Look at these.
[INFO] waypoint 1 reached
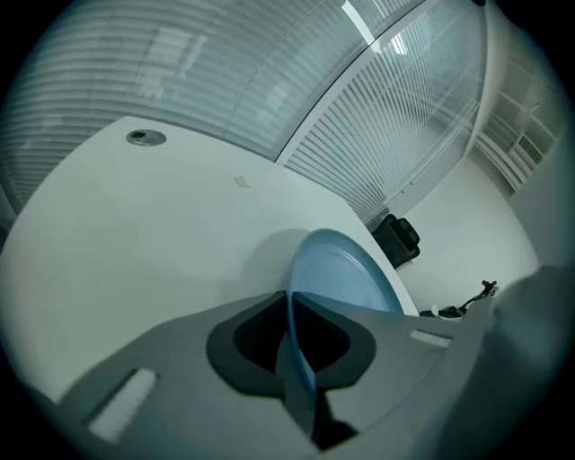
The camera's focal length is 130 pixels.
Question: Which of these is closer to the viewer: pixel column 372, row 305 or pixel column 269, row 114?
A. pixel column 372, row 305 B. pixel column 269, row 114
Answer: A.

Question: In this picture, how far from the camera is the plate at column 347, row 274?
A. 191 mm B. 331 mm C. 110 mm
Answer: A.

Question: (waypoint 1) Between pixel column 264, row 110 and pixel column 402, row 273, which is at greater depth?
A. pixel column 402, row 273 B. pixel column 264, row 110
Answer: A.

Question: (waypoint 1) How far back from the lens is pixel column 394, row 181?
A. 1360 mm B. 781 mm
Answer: B.

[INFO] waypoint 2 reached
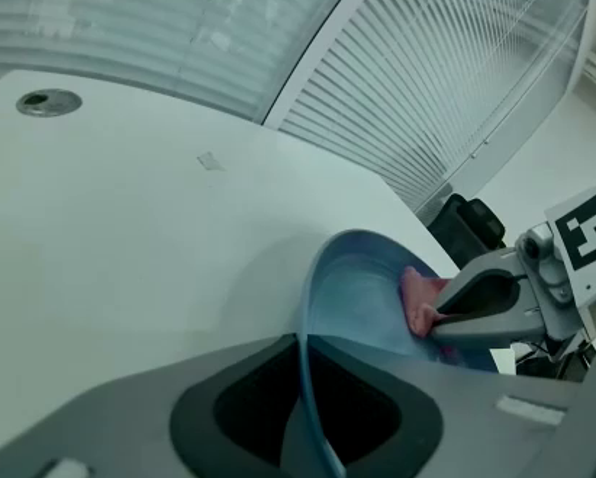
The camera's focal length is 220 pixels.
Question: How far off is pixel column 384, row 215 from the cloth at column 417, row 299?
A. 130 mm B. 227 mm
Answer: B.

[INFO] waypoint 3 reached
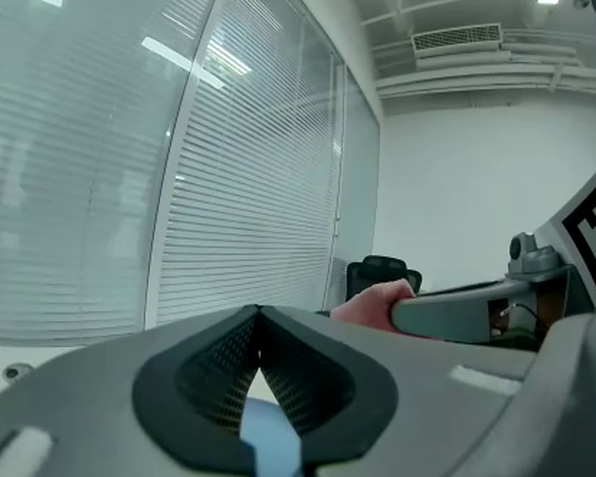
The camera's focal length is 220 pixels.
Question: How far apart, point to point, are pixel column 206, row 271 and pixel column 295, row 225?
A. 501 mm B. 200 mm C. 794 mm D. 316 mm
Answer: A.

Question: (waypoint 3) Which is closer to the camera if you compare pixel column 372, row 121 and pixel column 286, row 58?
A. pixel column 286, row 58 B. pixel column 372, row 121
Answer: A.

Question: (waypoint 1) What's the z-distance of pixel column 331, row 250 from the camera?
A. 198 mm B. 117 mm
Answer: A.

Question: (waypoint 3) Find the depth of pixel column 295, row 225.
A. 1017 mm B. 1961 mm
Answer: A.

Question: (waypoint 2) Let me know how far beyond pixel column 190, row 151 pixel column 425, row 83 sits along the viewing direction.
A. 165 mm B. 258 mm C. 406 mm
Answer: B.

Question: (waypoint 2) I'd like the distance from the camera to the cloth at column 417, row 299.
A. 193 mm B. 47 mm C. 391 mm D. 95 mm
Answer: A.

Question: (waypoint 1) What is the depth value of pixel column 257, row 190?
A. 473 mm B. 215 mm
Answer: B.

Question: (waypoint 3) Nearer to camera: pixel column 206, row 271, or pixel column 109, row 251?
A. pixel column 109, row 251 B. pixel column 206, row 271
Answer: A.

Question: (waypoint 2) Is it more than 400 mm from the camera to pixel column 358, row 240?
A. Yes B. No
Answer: B.

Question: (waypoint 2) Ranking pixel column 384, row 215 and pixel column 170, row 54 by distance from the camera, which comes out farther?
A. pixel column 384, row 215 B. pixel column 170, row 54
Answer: A.

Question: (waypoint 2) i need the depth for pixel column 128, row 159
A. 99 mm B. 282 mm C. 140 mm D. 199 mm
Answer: C.

